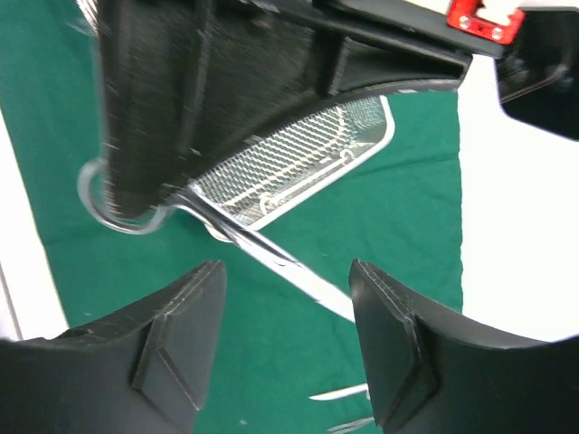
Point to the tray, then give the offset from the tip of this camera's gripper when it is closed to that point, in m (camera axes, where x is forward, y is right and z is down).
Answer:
(317, 158), offset (0.301, 0.040, -0.091)

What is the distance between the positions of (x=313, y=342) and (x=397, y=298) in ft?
1.39

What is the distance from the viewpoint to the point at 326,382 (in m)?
0.51

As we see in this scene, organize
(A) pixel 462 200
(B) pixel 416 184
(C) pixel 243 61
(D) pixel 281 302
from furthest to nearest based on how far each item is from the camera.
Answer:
(A) pixel 462 200
(B) pixel 416 184
(D) pixel 281 302
(C) pixel 243 61

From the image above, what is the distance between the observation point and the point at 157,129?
10.7cm

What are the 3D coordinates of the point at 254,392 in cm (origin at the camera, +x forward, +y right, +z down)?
(45.3, -4.2, 22.7)

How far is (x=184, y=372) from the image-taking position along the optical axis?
0.301 feet

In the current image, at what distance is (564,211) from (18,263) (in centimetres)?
74.3

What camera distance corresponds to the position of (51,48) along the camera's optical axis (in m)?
0.31

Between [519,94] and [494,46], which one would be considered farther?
[519,94]

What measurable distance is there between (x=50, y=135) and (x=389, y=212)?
42.7 cm

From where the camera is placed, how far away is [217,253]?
0.40 metres

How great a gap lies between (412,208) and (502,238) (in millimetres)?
255

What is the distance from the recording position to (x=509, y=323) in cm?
69.5

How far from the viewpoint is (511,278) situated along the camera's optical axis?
0.67 m

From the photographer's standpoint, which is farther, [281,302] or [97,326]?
[281,302]

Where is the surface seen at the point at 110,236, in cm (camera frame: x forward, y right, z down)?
(34.8, -17.4, 2.0)

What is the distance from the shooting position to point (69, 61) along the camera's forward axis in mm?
314
